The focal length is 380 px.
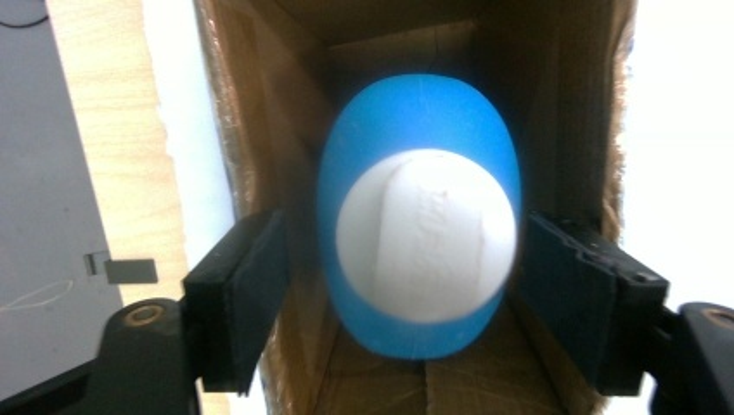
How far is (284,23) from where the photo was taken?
0.144 metres

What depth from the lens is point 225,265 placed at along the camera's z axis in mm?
69

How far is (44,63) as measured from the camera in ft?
3.165

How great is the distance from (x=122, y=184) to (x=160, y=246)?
2.28 inches

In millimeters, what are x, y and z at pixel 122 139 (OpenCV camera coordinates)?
(-191, -54, 291)

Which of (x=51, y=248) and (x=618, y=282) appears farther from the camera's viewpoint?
(x=51, y=248)

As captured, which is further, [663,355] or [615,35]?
[615,35]

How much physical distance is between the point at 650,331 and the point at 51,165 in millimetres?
1329

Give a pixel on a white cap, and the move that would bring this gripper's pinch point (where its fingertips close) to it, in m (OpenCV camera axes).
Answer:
(424, 236), offset (0.001, -0.003, -0.047)

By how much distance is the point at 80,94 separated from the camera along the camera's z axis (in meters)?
0.288

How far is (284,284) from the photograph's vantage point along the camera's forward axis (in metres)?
0.093

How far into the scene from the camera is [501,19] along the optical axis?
17.1cm

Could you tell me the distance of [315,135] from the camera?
0.580ft

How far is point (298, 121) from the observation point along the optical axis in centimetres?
15.1

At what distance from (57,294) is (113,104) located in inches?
44.68

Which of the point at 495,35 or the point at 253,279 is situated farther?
the point at 495,35

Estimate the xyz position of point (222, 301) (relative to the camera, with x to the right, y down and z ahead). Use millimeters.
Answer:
(-25, 16, 64)

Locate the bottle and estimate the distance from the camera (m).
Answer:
(419, 113), 0.085 m

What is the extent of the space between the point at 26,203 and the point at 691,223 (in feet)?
4.665
